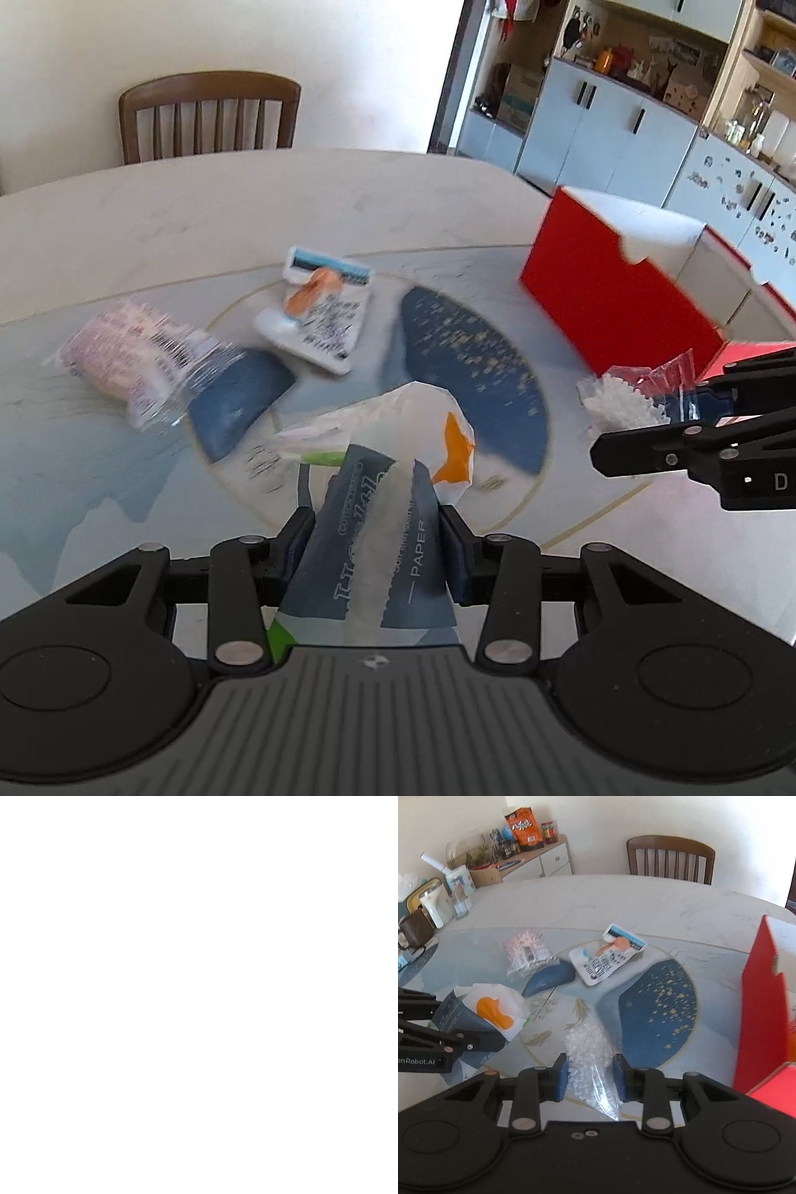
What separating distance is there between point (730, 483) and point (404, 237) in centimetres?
40.1

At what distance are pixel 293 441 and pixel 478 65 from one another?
3.350 meters

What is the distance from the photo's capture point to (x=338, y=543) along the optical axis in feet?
0.357

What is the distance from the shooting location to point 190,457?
241 mm

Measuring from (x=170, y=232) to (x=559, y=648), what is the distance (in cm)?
45.9

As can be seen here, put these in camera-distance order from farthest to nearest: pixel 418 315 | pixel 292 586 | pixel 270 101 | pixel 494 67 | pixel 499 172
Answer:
pixel 494 67, pixel 270 101, pixel 499 172, pixel 418 315, pixel 292 586

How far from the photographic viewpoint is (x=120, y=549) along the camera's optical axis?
0.195 meters

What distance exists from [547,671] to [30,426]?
30.6 centimetres

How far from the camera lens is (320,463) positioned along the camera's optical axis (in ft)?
0.424

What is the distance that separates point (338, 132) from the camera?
120.1 cm

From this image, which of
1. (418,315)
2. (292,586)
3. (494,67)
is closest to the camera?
(292,586)

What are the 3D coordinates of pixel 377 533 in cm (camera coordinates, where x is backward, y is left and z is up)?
(-11.3, 0.5, -3.4)

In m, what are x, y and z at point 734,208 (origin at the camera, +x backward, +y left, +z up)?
(-1.478, -1.471, 0.828)

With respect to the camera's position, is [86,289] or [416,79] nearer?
[86,289]

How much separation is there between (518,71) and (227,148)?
2.202m

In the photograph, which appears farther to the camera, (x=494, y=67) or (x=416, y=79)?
(x=494, y=67)

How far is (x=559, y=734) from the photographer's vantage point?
0.042 m

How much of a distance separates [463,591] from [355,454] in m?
0.047

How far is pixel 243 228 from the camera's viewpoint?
16.21 inches

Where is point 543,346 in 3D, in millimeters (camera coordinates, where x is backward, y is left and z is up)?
(-380, -125, 44)

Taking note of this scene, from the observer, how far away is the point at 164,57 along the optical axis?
2.605 ft

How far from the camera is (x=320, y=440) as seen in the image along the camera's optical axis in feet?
0.436

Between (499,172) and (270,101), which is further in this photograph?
(270,101)
